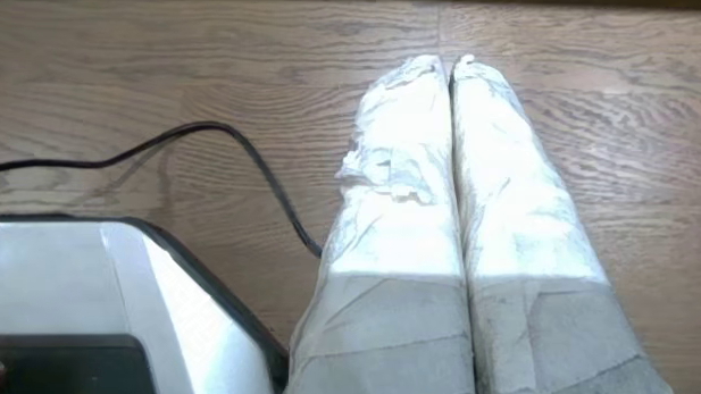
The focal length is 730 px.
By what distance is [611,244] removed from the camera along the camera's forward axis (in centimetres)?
80.0

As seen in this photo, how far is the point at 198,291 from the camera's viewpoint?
600 millimetres

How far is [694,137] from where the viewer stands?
81.3 centimetres

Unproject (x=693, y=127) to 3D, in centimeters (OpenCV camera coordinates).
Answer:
(39.3, -7.9, 81.5)

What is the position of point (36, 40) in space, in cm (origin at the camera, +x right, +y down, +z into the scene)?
(-37.8, -19.1, 88.5)

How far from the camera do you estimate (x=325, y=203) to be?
840 millimetres

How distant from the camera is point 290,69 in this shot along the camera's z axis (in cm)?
85.9

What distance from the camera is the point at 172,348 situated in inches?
22.98

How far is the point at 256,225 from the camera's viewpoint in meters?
0.842

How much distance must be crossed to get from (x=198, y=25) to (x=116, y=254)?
376mm

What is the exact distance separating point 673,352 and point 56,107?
75.0 centimetres

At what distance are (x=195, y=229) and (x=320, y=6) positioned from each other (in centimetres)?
30.0

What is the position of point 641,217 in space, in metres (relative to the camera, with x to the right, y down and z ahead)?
(0.323, 0.022, 0.804)

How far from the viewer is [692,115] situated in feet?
2.678

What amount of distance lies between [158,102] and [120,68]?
6.4 centimetres

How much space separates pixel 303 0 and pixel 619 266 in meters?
0.474

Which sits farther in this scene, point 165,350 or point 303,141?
point 303,141

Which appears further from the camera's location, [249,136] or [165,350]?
[249,136]

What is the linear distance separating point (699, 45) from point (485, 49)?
0.252 meters

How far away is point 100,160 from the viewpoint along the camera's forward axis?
864 millimetres
